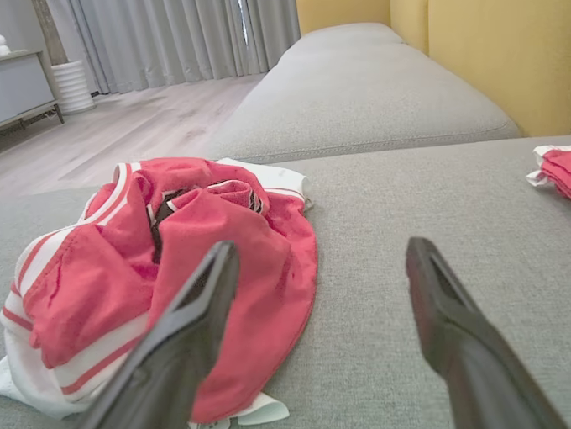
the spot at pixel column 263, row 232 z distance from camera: 9.4 inches
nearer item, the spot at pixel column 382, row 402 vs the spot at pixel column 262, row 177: The spot at pixel column 382, row 402
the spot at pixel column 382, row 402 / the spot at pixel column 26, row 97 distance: 122.8 inches
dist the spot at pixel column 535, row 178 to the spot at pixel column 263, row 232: 9.7 inches
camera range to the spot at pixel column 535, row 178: 13.2 inches
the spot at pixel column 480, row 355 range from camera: 2.8 inches
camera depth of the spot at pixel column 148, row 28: 146.2 inches
